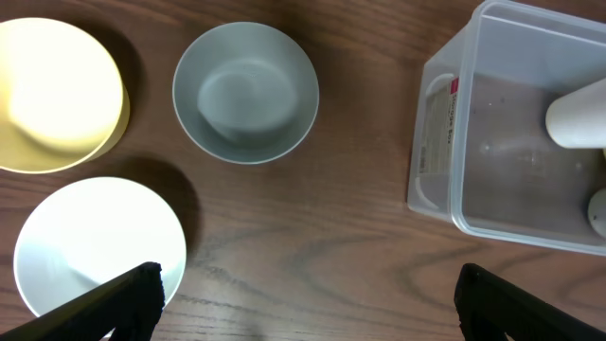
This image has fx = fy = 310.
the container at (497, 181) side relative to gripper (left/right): right
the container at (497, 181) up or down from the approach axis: down
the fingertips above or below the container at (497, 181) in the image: below
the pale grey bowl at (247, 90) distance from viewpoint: 11.8 inches
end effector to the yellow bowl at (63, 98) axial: 8.0 inches
